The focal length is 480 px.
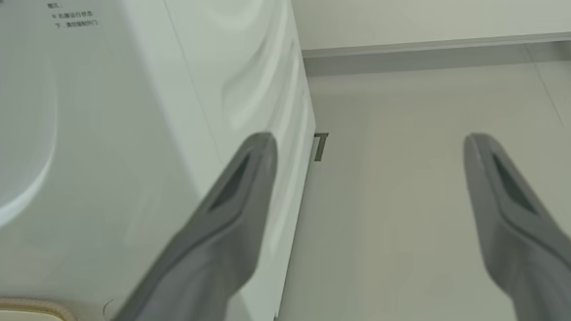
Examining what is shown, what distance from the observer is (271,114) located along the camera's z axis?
63.0 centimetres

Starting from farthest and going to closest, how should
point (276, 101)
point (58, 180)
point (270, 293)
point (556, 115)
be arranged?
point (556, 115) → point (276, 101) → point (270, 293) → point (58, 180)

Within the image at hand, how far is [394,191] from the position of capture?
77.0cm

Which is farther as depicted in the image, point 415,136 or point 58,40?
point 415,136

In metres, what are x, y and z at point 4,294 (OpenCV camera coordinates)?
(-0.297, 0.141, 0.545)

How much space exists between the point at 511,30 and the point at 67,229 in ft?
2.91

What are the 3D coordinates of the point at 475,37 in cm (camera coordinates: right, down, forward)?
(40.0, -26.2, 96.1)

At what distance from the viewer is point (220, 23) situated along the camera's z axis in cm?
47.2

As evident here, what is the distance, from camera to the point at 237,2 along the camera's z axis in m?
0.53

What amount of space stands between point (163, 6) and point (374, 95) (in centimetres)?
74.7

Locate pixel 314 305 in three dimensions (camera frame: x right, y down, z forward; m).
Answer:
(0.037, 0.189, 0.626)

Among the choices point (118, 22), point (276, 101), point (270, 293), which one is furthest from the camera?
point (276, 101)

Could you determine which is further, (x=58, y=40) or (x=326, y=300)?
(x=326, y=300)

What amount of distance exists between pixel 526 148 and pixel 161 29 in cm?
65.7

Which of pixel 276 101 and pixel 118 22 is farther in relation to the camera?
pixel 276 101

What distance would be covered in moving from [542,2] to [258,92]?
2.199ft

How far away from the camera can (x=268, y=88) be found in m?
0.63

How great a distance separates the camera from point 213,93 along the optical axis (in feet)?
1.47

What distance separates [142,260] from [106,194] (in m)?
0.08

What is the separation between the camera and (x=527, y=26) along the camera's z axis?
3.038ft

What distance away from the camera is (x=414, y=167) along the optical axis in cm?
80.8

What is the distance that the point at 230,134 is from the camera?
0.48m

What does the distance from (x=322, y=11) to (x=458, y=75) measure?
1.111ft
